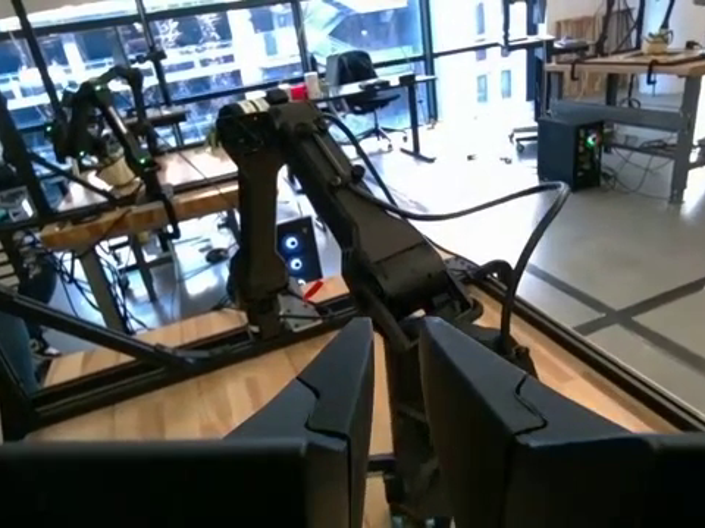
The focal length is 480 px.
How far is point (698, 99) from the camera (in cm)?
279.8
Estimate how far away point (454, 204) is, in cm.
346.8
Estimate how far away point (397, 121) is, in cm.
498.1
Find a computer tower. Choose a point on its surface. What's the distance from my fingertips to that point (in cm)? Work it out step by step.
Where the fingertips would meet: at (405, 341), depth ≈ 10.9 cm
Computer tower: at (569, 137), depth ≈ 332.8 cm
Forward = object depth - fingertip depth = 332.8 - 10.9 = 321.9 cm
Right of the fingertips ≈ 145.9 cm
Down from the fingertips ≈ -87.4 cm
Total distance = √(forward² + right² + down²) = √(321.9² + 145.9² + (-87.4)²) = 364.1 cm
